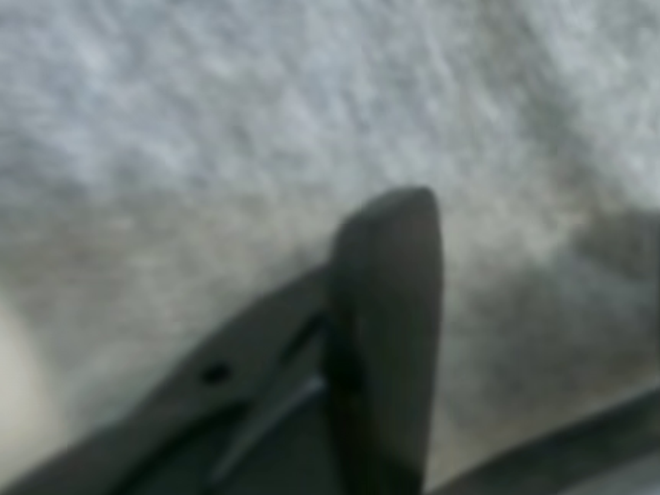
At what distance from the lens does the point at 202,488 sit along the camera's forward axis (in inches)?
3.02

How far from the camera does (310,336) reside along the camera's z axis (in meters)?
0.09

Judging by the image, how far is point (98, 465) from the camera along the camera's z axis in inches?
2.91

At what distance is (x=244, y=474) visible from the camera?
3.16 inches

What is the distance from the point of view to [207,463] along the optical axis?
77mm

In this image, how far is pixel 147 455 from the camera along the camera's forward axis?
7.4 cm
